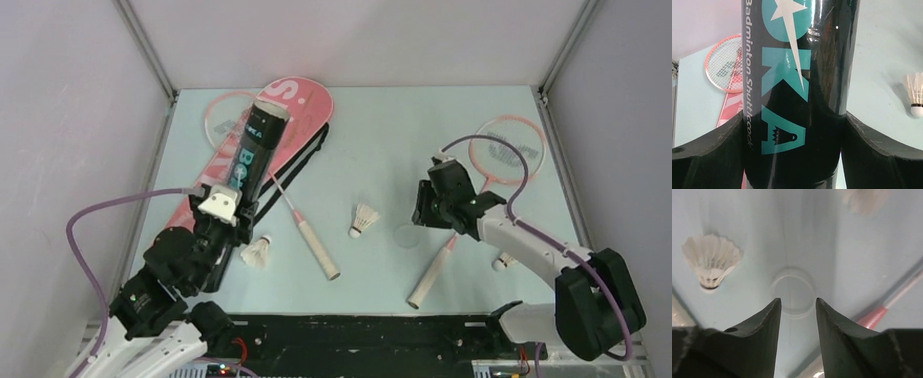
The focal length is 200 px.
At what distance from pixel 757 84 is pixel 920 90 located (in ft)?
1.258

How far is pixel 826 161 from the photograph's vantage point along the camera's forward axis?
0.112m

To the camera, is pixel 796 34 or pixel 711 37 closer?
pixel 796 34

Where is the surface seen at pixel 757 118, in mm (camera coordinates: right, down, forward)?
(-21, 12, 104)

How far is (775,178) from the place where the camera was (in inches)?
4.26

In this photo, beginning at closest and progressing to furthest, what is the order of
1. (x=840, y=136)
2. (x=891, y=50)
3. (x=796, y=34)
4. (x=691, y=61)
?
1. (x=796, y=34)
2. (x=840, y=136)
3. (x=891, y=50)
4. (x=691, y=61)

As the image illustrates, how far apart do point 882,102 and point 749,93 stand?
0.386m

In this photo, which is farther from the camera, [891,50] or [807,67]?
[891,50]

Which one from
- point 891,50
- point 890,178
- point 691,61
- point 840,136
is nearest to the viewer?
point 890,178

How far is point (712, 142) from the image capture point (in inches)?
3.39

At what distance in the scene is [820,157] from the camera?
10.8cm

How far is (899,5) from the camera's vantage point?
0.578 m

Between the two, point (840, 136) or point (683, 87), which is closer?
point (840, 136)

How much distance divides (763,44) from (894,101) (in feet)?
1.317

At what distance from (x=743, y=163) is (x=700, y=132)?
436 mm

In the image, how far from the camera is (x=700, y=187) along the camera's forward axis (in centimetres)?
6.7

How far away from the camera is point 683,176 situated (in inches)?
2.25

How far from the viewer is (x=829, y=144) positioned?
110 mm

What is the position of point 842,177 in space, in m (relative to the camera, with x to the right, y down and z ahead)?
(0.085, 0.154, 0.366)

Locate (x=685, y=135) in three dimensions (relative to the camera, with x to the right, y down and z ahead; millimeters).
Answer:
(-288, 105, 502)

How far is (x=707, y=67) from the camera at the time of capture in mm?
601

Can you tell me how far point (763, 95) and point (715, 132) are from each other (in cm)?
3.1

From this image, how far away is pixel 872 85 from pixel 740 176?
1.331 feet
